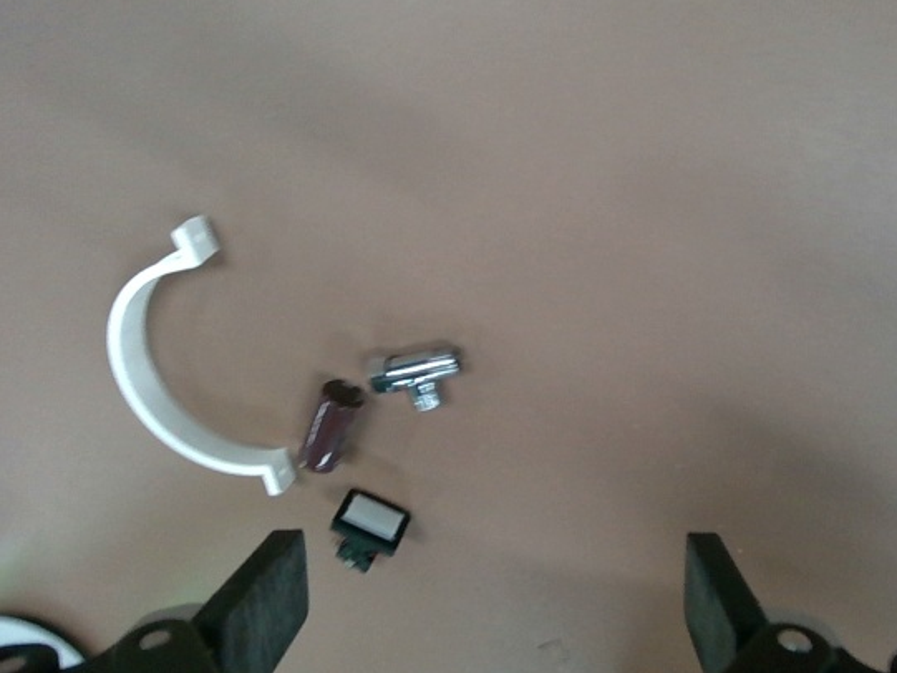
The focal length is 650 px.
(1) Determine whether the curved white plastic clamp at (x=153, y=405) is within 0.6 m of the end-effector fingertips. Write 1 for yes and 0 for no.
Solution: 1
